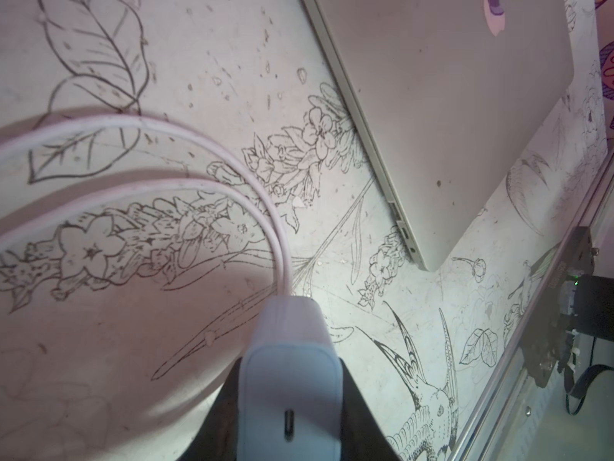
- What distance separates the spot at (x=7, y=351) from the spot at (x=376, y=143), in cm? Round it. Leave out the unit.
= 16
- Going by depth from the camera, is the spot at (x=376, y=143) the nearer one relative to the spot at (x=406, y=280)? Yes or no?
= yes
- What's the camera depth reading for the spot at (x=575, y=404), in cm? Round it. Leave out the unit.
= 39
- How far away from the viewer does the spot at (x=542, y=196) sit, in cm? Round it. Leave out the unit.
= 29
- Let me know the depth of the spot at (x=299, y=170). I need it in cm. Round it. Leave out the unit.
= 13
